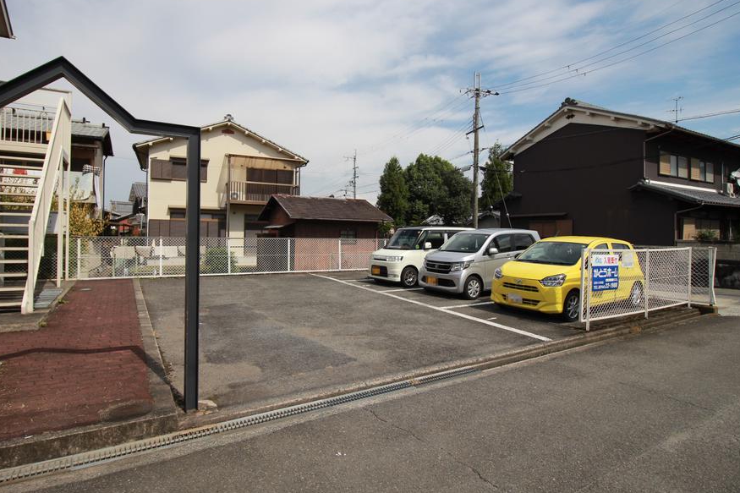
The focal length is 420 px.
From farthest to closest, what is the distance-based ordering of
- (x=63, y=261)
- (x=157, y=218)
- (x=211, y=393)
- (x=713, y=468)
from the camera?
1. (x=157, y=218)
2. (x=63, y=261)
3. (x=211, y=393)
4. (x=713, y=468)

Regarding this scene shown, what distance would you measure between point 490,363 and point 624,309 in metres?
4.63

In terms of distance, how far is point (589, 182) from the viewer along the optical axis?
2038 cm

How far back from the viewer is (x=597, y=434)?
3767 mm

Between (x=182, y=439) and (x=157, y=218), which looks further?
(x=157, y=218)

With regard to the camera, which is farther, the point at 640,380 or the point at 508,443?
the point at 640,380

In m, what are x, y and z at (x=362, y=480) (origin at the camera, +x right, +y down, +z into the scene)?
(-0.06, 1.60, 2.95)

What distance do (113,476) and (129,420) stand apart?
586 mm

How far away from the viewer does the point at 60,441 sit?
310cm

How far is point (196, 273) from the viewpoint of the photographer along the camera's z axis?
151 inches

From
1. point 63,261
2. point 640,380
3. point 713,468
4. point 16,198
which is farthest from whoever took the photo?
point 63,261

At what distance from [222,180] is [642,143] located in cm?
2047

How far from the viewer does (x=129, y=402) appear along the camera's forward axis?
377 cm

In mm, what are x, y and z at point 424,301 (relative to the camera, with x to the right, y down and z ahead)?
(1267, 1302, 10268)

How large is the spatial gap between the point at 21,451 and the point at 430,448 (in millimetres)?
3028

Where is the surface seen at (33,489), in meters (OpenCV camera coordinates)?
(-2.22, 1.60, 2.72)

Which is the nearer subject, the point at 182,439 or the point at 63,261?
the point at 182,439

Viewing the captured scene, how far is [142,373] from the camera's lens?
4.52 meters

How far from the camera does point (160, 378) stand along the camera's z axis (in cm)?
443

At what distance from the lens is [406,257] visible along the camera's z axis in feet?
41.3

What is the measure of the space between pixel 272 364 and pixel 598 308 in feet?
20.0

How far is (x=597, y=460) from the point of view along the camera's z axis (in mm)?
3335

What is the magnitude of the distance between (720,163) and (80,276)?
28.1 m
